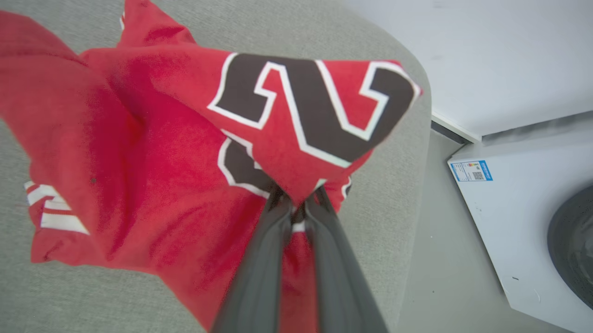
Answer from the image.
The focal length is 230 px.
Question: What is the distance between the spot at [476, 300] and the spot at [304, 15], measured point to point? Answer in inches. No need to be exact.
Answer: Somewhere around 43 in.

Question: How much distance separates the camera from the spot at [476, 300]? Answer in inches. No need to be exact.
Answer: Its depth is about 31 in.

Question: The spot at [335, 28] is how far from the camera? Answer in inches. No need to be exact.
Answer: 10 in, roughly.

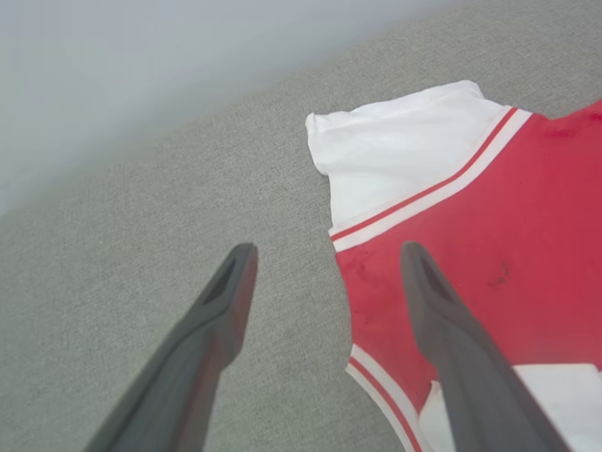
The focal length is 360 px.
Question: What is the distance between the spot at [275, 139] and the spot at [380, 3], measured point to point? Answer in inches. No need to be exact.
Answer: Somewhere around 12 in.

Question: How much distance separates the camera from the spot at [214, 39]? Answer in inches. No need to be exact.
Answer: Its depth is about 18 in.

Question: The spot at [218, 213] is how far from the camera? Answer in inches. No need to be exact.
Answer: 12 in, roughly.

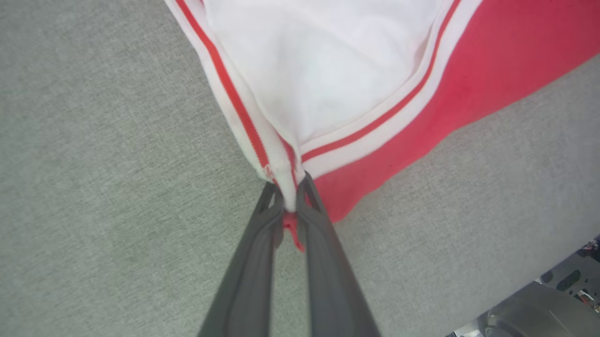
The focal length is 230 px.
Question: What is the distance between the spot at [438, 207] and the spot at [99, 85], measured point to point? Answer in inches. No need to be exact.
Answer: Somewhere around 8 in.

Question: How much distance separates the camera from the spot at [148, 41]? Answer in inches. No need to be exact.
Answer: Its depth is about 5 in.

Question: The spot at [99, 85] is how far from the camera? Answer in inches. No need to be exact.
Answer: 5 in, roughly.

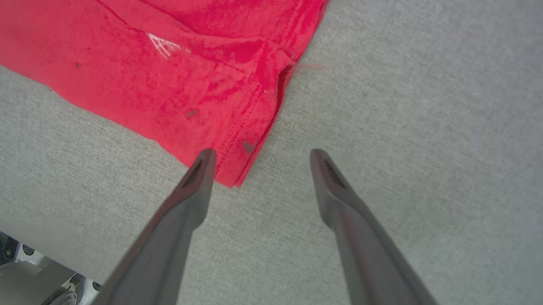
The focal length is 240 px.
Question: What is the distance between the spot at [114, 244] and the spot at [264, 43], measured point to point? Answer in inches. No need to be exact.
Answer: Somewhere around 7 in.

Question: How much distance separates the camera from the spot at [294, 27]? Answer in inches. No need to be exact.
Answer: Its depth is about 5 in.

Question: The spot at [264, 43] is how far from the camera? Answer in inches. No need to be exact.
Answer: 5 in, roughly.

